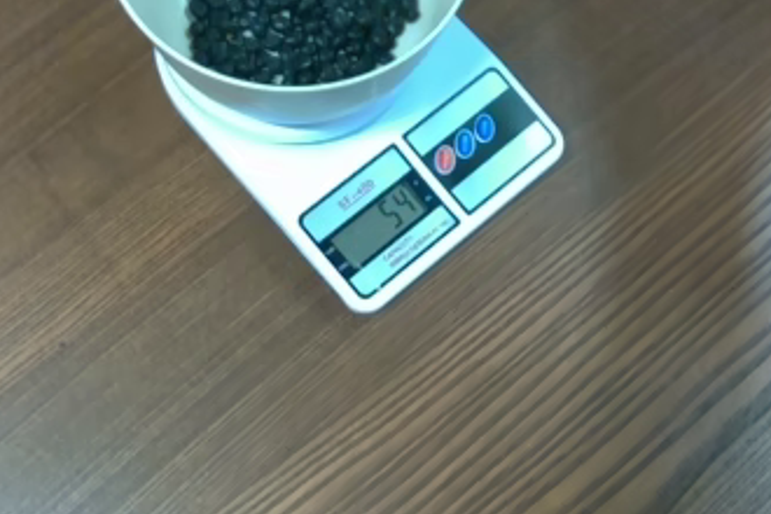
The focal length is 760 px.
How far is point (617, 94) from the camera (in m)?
0.437
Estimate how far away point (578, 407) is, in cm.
39.9
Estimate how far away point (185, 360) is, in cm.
39.4
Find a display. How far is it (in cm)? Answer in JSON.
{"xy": [396, 211], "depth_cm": 39.5}
